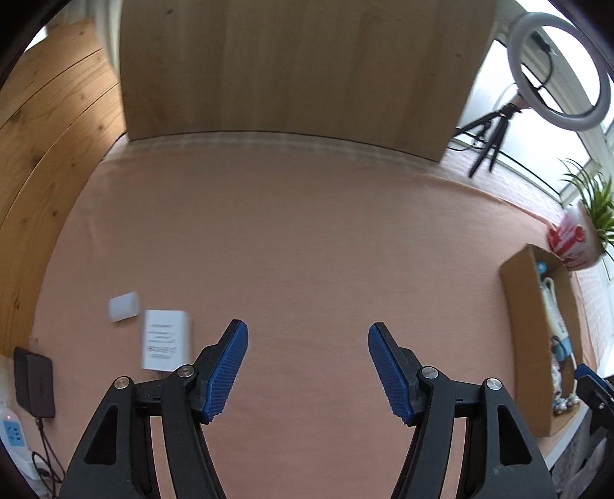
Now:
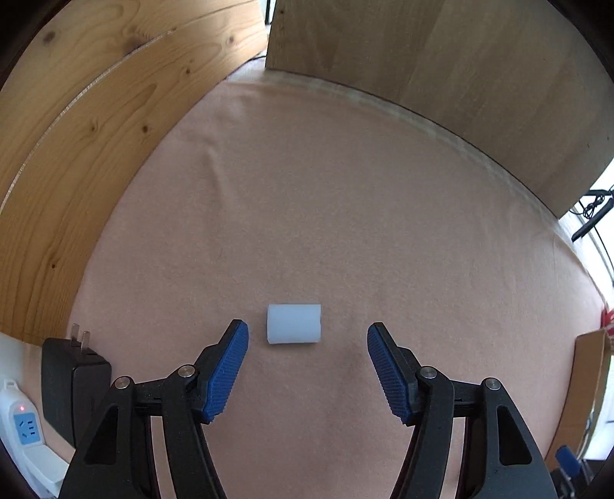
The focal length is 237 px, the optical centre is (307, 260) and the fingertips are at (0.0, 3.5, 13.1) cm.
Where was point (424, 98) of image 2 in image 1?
[238, 116]
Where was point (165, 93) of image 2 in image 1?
[62, 186]
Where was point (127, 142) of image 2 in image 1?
[46, 224]
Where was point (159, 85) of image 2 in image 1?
[56, 182]
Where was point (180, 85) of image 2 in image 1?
[70, 176]
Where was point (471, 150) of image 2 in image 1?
[296, 139]
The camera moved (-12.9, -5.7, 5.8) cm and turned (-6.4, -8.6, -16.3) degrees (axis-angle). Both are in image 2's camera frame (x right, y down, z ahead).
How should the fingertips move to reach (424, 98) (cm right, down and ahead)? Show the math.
Same point in image 1: (238, 116)
Lens distortion: too large to triangulate
Estimated depth ≈ 20.1 cm
Right of the camera ≈ 13.5 cm
Down from the camera ≈ -18.7 cm
Offset = (right, down, depth) - fingertips = (13.5, -18.7, 20.1) - (0.0, 3.5, 13.1) = (13.5, -22.2, 7.0) cm
Between the fingers? no
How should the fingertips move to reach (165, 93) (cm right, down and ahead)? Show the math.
Same point in image 1: (62, 186)
Lens distortion: too large to triangulate
Estimated depth ≈ 15.0 cm
Right of the camera ≈ -13.2 cm
Down from the camera ≈ -15.6 cm
Offset = (right, down, depth) - fingertips = (-13.2, -15.6, 15.0) - (0.0, 3.5, 13.1) = (-13.2, -19.1, 1.9) cm
Between the fingers? no
